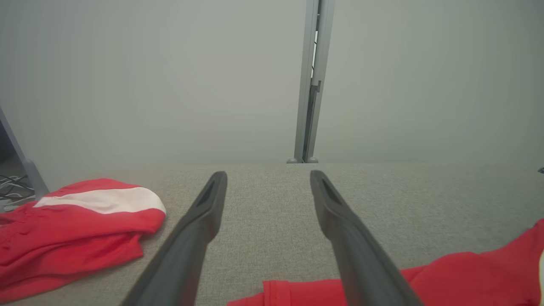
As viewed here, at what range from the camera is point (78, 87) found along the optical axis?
60.2cm

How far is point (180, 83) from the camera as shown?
619 millimetres

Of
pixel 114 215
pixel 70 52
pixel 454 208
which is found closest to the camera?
pixel 114 215

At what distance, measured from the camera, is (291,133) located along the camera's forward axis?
707mm

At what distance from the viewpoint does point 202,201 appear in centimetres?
8.5

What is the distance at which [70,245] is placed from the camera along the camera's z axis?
0.655ft

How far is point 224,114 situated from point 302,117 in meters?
0.25

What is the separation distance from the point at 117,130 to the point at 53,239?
22.40 inches

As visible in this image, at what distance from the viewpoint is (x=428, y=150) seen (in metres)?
0.76

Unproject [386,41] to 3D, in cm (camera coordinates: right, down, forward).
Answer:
(33.5, -31.2, 60.3)

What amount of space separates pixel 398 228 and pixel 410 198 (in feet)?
0.29

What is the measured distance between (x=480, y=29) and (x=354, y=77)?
39.4 centimetres

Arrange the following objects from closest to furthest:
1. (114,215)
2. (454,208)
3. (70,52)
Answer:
(114,215) → (454,208) → (70,52)

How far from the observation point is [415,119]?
0.71 metres

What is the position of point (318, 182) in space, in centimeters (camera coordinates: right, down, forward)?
(2.1, 1.5, 9.2)

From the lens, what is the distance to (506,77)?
0.65 m

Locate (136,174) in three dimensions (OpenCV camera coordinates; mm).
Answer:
(-258, 49, 402)

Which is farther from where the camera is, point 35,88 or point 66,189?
point 35,88

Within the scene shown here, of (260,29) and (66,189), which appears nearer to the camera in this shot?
(66,189)

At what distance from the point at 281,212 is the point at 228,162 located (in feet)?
1.56

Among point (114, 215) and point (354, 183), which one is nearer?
point (114, 215)

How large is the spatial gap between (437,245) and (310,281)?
16.2 centimetres

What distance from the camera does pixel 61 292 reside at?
0.19 m
